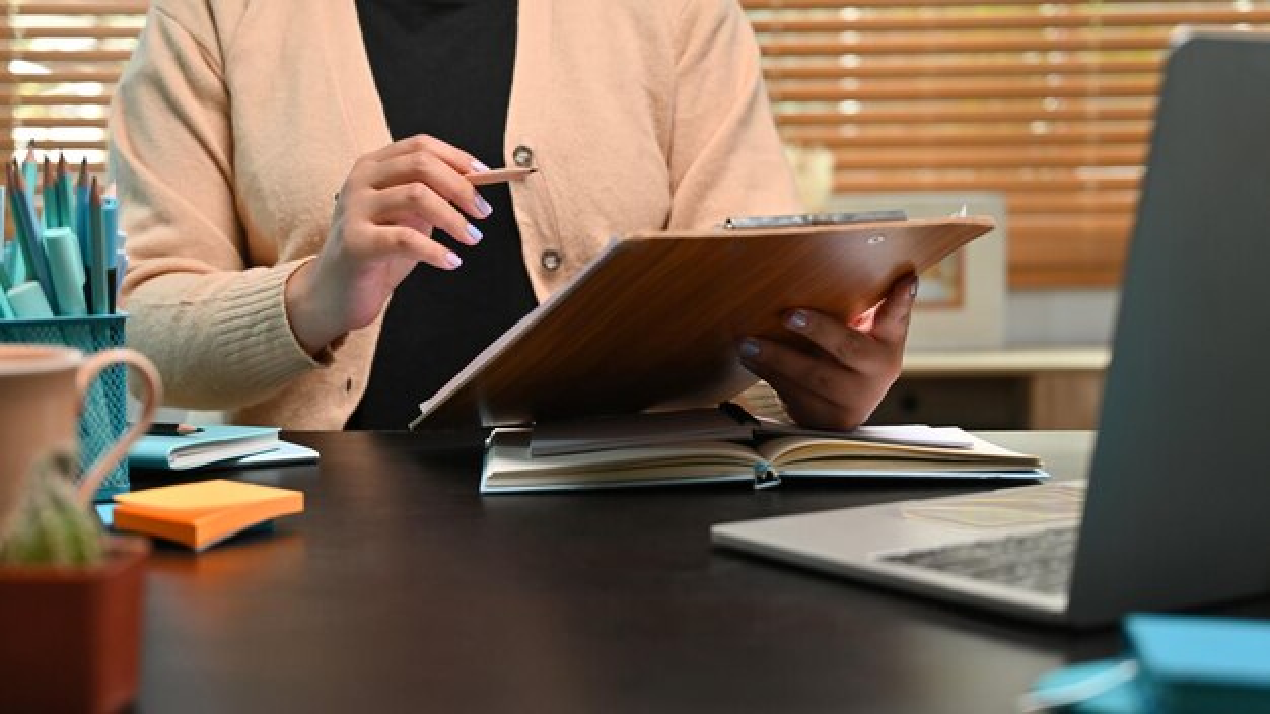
Given the pencil @ (96, 252) and the laptop keyboard, return the one closer to the camera.
laptop keyboard
What is the maximum extent of the wooden clipboard in centimetres?
34
